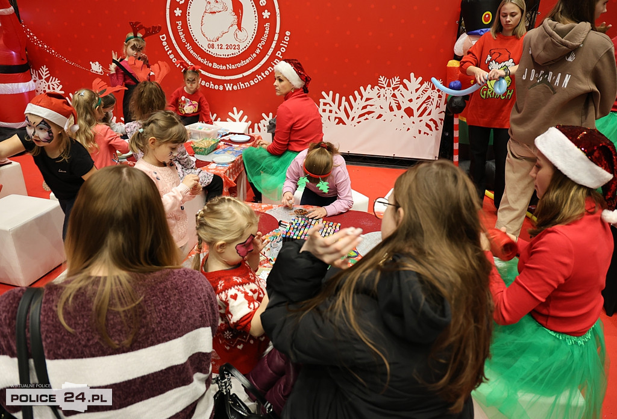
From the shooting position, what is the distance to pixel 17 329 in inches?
37.9

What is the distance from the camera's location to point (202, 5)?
505cm

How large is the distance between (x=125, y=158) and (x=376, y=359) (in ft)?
10.4

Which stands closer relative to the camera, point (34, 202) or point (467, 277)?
point (467, 277)

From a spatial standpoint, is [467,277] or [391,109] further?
[391,109]

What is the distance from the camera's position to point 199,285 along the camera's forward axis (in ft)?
3.82

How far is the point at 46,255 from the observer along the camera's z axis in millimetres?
3166

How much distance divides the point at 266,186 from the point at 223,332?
246 cm

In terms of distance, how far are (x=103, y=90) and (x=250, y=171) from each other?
5.18 feet

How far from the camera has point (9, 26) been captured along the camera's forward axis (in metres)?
5.19

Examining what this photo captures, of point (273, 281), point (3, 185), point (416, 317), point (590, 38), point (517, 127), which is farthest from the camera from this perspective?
point (3, 185)

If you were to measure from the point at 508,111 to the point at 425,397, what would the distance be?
11.3ft

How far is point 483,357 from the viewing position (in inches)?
45.2

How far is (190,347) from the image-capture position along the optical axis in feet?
3.77

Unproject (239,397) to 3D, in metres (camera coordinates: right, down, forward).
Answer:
(-0.23, 0.61, 1.46)

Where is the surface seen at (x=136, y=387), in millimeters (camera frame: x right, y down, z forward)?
(-416, 431, 1079)

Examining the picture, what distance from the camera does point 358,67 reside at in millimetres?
5055

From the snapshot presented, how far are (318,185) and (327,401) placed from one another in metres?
1.80

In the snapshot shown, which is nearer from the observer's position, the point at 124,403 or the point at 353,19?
the point at 124,403

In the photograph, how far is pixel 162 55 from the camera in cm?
536

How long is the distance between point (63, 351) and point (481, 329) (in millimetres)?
991

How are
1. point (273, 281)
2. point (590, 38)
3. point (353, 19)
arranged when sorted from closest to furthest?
point (273, 281) < point (590, 38) < point (353, 19)

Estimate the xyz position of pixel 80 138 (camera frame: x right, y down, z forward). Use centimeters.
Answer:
(-169, -52, 330)
